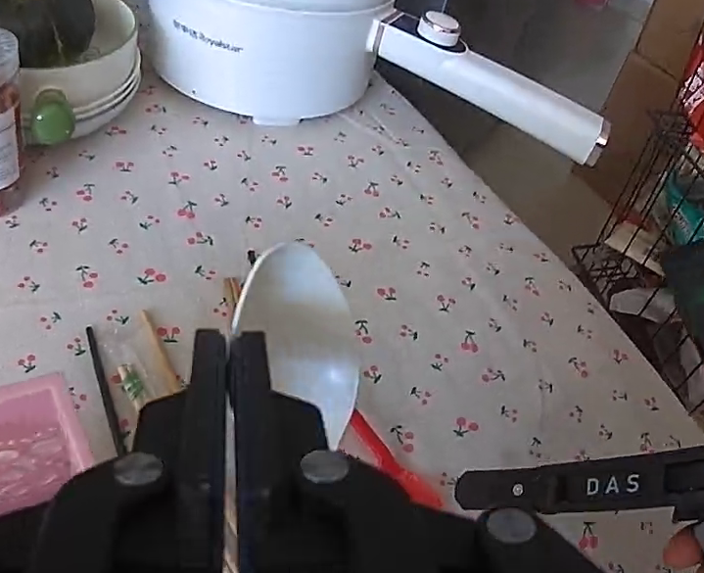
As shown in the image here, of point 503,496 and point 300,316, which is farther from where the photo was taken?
point 503,496

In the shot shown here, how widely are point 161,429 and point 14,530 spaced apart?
31 mm

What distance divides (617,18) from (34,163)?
258.8 centimetres

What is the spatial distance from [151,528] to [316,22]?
0.416 meters

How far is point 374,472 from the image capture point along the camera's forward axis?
0.088 metres

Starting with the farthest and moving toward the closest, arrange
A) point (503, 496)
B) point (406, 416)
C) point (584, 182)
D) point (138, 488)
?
point (584, 182), point (406, 416), point (503, 496), point (138, 488)

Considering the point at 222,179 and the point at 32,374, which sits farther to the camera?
the point at 222,179

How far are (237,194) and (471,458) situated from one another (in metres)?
0.249

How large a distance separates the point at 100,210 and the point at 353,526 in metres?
0.364

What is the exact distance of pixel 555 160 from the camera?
1227mm

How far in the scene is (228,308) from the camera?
1.199 feet

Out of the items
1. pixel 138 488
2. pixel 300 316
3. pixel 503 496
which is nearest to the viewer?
pixel 138 488

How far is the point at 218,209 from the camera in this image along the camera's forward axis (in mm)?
419

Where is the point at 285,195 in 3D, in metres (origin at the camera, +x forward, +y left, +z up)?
(0.449, 0.050, 0.069)

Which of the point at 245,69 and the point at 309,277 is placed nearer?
the point at 309,277

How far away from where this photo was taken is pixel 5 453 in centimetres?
20.8

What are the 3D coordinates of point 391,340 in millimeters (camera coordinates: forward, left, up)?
(386, -26, -35)

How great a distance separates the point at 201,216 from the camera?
16.10 inches

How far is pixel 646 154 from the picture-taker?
0.597 metres

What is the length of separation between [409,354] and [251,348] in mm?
268

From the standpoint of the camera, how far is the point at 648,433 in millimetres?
376

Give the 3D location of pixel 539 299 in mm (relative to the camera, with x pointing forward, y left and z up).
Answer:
(446, -143, -13)

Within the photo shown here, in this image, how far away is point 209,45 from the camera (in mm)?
432
